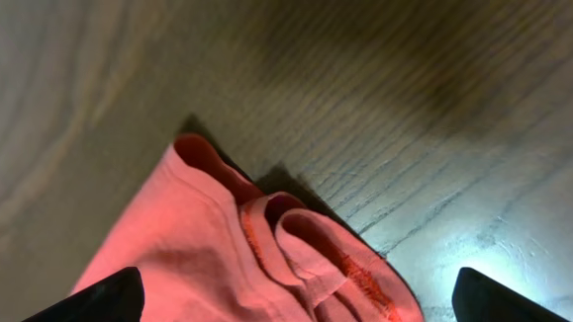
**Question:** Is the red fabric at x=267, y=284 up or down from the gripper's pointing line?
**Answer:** down

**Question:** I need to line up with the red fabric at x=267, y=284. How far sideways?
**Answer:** left by 0.015 m

